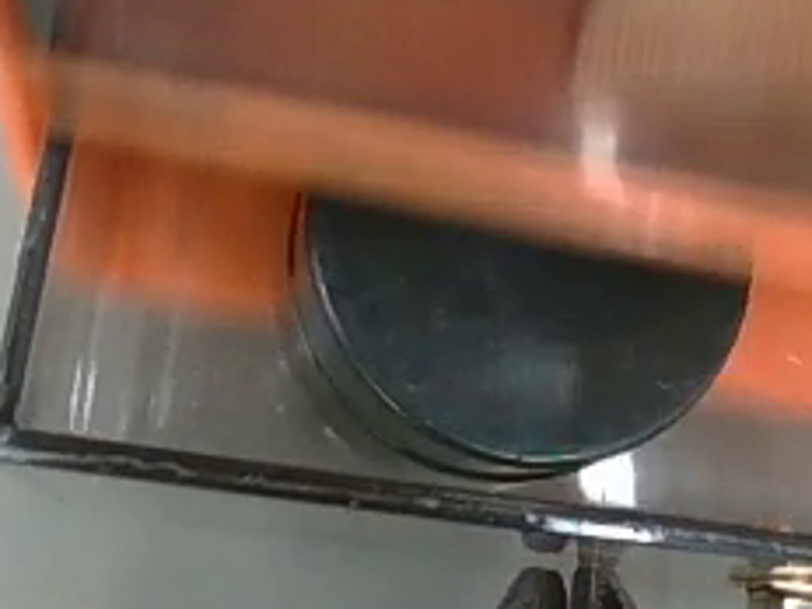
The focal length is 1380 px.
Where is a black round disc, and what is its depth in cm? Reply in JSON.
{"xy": [484, 351], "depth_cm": 13.1}
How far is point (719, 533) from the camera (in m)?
0.181
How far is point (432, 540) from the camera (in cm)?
17.0
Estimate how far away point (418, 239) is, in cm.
12.9
